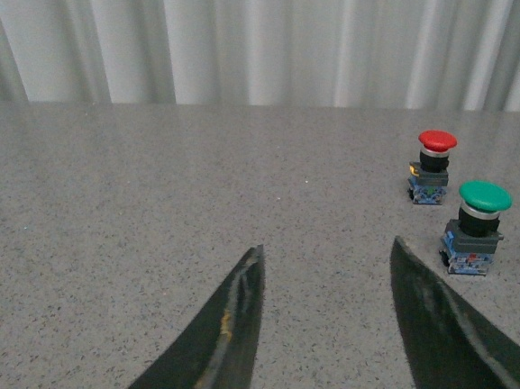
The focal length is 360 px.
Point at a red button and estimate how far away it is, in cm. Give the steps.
Location: (437, 140)
Endpoints: (420, 140), (456, 140)
Apparent size = 456 - 420 = 36 px
Physical size ~ 3.6 cm
Depth = focal length * physical size / apparent size = 360 * 3.6 / 36 = 36.0 cm
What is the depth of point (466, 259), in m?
0.295
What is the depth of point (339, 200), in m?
0.402
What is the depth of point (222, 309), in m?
0.072
